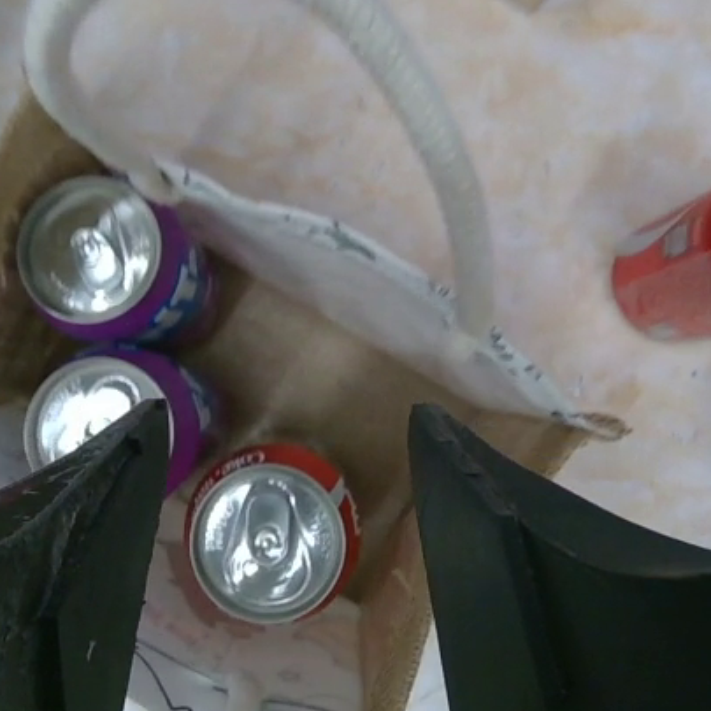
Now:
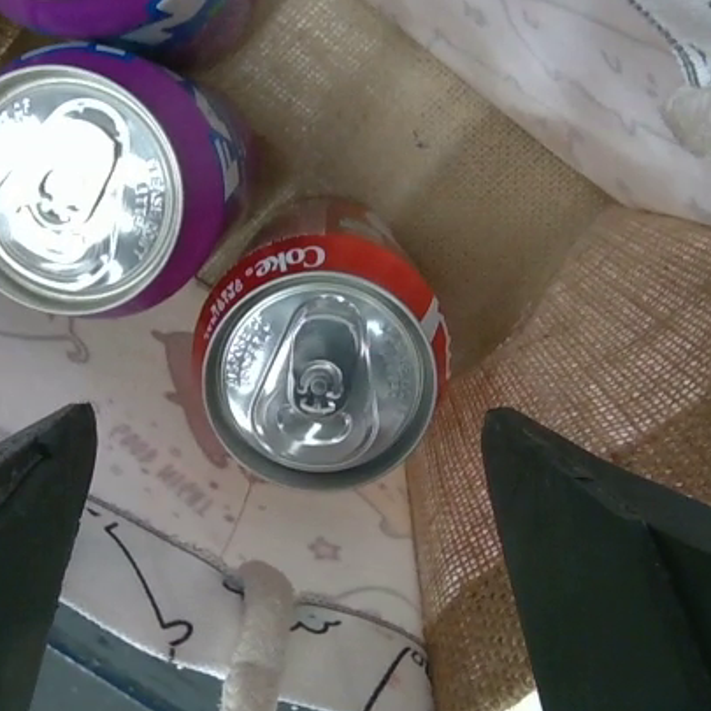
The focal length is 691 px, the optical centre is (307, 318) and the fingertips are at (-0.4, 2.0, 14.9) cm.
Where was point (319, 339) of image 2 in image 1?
[265, 510]
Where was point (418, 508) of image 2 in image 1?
[364, 653]
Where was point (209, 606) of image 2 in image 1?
[203, 699]
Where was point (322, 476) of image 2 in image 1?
[277, 611]
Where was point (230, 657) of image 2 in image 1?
out of view
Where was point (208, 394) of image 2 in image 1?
[195, 558]
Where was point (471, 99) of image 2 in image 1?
[370, 351]
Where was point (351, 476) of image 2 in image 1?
[298, 611]
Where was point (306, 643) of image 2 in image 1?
out of view
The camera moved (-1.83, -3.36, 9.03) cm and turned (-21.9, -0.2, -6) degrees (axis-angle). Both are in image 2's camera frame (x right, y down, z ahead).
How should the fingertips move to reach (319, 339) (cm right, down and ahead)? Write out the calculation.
Match in image 1: (265, 510)
Lens distortion: small
Without the rotation = (265, 510) rotated by (21.9, 0.2, 6) degrees = (263, 236)
Shift in y = 236 - 339 = -103 px
Pixels from centre = 236 - 318 = -82 px
Depth = (focal length * move down - pixels from centre * move ahead) / shift = (691 * (-3.36) - (-82) * 9.03) / (-103) = (-2321.76 - (-740.46)) / (-103) = -1581.3 / (-103) = 15.4 cm
Right of the camera = (x - centre x) * depth / focal length = (319 - 307) * 15.4 / 691 = 0.3 cm
Down from the camera = (y - centre y) * depth / focal length = (339 - 318) * 15.4 / 691 = 0.5 cm
From the fingertips = (right, down, depth) - fingertips = (0.3, 0.5, 15.4) - (-0.4, 2.0, 14.9) = (0.7, -1.5, 0.5) cm
Between the fingers? maybe
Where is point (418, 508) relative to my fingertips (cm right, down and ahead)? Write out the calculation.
Match in image 1: (364, 653)
Lens distortion: small
Without the rotation = (364, 653) rotated by (21.9, 0.2, 6) degrees = (342, 370)
Shift in y = 370 - 508 = -138 px
Pixels from centre = 370 - 318 = 52 px
Depth = (focal length * move down - pixels from centre * move ahead) / shift = (691 * (-3.36) - 52 * 9.03) / (-138) = (-2321.76 - 469.56) / (-138) = -2791.32 / (-138) = 20.2 cm
Right of the camera = (x - centre x) * depth / focal length = (418 - 307) * 20.2 / 691 = 3.2 cm
Down from the camera = (y - centre y) * depth / focal length = (508 - 318) * 20.2 / 691 = 5.6 cm
From the fingertips = (right, down, depth) - fingertips = (3.2, 5.6, 20.2) - (-0.4, 2.0, 14.9) = (3.6, 3.6, 5.3) cm
Between the fingers? no
